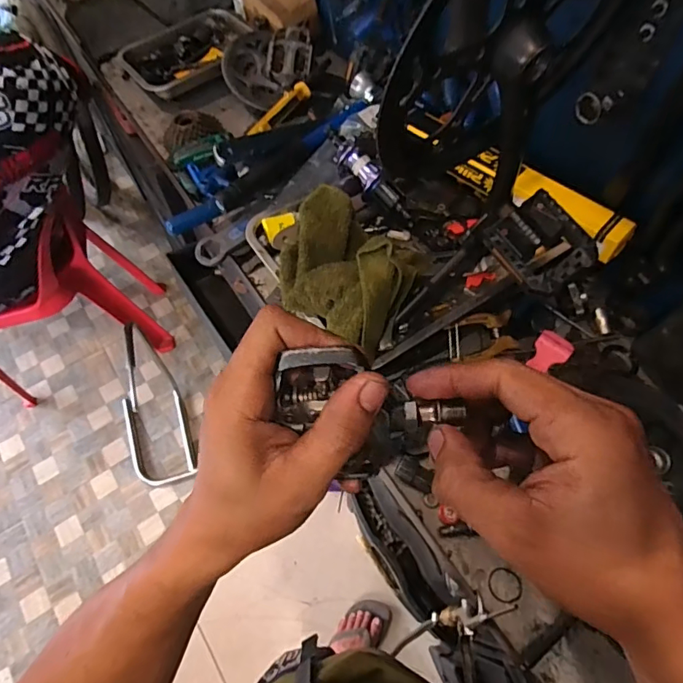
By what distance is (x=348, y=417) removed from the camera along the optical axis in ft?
0.715

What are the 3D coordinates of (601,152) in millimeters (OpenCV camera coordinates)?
(314, -228, 588)

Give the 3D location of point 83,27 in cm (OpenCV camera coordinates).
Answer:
(-54.4, -66.2, 102.6)

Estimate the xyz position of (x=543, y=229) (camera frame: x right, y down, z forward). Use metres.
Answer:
(0.189, -0.105, 0.456)

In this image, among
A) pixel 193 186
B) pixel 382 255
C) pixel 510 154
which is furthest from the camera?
pixel 193 186

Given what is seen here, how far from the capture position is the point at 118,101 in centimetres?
94.4

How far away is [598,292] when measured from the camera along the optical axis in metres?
0.709

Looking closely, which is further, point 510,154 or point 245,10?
point 245,10

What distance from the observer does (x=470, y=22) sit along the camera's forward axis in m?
0.280

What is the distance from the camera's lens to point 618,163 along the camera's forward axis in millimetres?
578

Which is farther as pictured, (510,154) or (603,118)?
(603,118)

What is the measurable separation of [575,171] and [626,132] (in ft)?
0.258

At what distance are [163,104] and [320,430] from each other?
3.096 ft

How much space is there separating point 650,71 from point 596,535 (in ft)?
1.722

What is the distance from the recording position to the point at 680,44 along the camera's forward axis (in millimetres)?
466

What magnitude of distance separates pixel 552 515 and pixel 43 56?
1114 millimetres

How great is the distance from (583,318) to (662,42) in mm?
333

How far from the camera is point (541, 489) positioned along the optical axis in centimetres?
19.4

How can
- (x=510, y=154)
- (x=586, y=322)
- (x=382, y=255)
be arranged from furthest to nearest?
(x=586, y=322)
(x=382, y=255)
(x=510, y=154)

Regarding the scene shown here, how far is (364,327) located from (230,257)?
0.977 ft

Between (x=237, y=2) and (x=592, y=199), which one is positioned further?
(x=237, y=2)

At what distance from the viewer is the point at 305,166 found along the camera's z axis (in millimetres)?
769

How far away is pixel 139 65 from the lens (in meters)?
0.925
